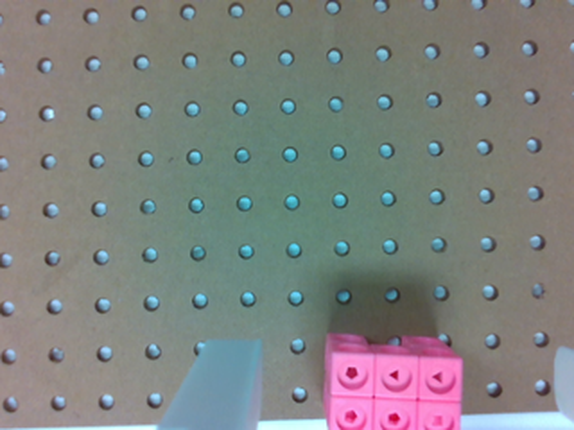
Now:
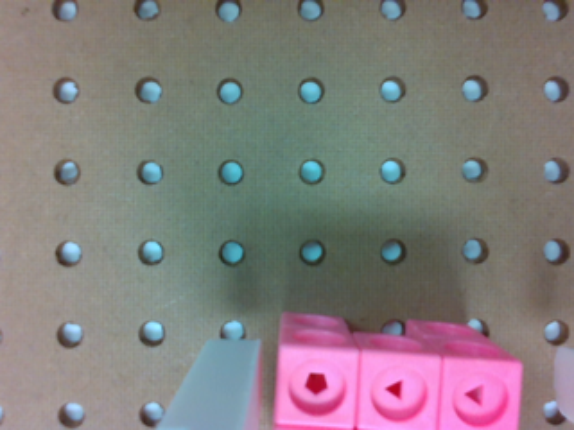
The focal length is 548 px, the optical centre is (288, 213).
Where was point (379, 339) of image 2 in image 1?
[385, 347]
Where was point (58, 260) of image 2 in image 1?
[193, 305]
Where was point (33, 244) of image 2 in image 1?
[178, 296]
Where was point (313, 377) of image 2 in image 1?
[349, 369]
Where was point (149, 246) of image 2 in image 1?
[246, 295]
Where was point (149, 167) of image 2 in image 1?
[245, 248]
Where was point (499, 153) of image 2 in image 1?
[453, 234]
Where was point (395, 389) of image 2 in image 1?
[394, 375]
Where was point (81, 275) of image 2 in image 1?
[207, 313]
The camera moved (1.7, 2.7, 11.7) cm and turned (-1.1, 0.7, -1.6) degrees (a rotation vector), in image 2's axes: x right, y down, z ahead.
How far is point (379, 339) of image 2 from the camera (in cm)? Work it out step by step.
Same point in image 1: (385, 347)
Lens distortion: small
Without the rotation = (385, 347) rotated by (1.1, -0.7, 1.6) degrees = (374, 338)
Parallax in x = 374 - 379 = -5 px, too small to triangulate
Estimated depth ≈ 14.9 cm
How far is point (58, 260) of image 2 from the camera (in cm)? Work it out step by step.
Same point in image 1: (193, 305)
Lens distortion: small
Without the rotation = (193, 305) rotated by (1.1, -0.7, 1.6) degrees = (184, 292)
Parallax in x = 184 - 58 = 126 px
Pixels from centre = 184 - 288 = -104 px
Depth = (focal length × move right - pixels from centre × move ahead) / parallax = (548 × 1.7 - (-104) × 11.7) / 126 = (931.6 - (-1216.8)) / 126 = 2148.4 / 126 = 17.1 cm
